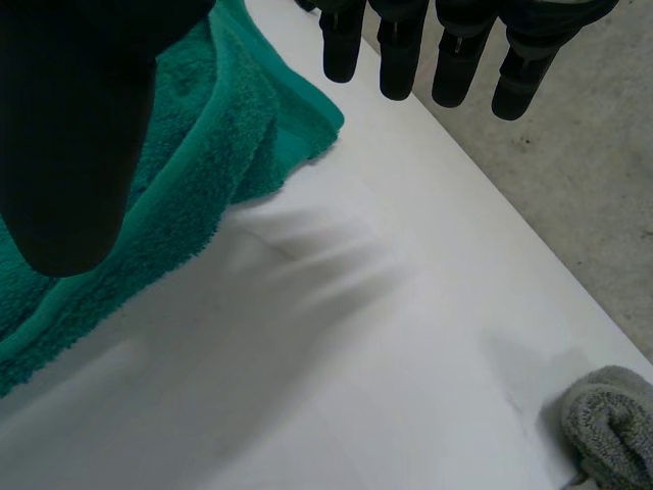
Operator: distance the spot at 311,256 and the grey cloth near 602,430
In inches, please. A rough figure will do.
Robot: 8
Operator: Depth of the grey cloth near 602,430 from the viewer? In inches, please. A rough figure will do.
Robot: 10
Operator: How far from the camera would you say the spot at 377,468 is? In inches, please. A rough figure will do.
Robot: 8
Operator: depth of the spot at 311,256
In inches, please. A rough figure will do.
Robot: 10
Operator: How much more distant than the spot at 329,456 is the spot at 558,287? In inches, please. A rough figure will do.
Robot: 13
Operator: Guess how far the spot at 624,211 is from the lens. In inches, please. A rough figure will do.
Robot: 21
